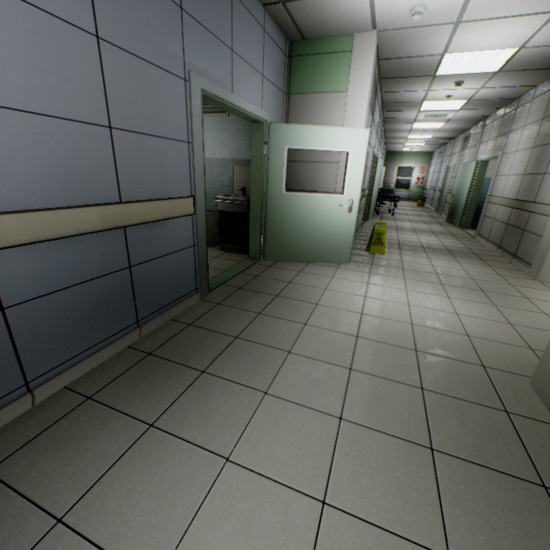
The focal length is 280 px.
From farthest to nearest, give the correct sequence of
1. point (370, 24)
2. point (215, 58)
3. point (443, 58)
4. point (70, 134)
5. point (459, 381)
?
point (443, 58) > point (370, 24) > point (215, 58) > point (459, 381) > point (70, 134)

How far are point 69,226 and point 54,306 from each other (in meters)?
0.50

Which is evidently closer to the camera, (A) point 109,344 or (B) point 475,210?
(A) point 109,344

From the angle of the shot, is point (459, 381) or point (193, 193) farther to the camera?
point (193, 193)

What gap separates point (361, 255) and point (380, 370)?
3.44m

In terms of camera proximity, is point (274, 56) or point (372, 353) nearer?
point (372, 353)

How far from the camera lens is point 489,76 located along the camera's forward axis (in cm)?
511

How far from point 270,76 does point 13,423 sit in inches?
177

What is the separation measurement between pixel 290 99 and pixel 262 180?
150cm

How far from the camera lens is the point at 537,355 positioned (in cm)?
243

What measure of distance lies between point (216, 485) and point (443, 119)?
11215 mm

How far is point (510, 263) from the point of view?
5.28 meters

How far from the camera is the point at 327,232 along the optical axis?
14.6 feet

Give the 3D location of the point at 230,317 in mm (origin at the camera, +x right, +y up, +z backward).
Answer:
(-448, -431, -2785)

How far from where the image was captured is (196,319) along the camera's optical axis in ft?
8.93

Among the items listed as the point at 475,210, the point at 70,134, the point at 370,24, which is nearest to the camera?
the point at 70,134

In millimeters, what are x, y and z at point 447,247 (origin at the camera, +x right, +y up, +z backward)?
(3982, 645, -6355)

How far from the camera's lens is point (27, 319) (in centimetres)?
157

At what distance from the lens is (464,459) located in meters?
1.48

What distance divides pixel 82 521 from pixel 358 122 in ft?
16.3

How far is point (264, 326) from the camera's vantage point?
2662mm

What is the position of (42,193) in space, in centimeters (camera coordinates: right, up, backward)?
(-130, 45, -153)

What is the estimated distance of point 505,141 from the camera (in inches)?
261
